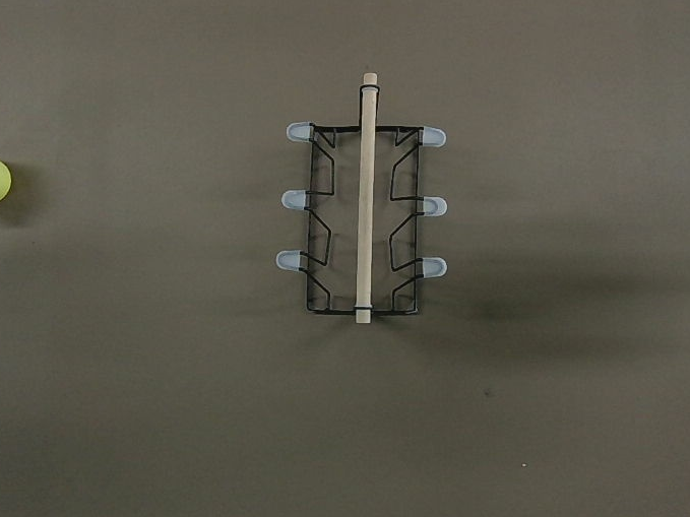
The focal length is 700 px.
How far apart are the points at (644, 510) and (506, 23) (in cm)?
61.2
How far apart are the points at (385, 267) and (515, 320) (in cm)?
17.0
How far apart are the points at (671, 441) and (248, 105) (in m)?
0.653
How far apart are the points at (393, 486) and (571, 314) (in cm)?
29.5
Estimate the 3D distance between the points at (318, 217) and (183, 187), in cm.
17.4
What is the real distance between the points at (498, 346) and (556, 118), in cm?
29.4
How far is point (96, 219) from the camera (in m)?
0.854
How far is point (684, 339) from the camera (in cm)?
84.2
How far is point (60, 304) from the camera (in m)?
0.842
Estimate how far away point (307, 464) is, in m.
0.821
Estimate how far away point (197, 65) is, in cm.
88.2
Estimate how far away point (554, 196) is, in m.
0.856
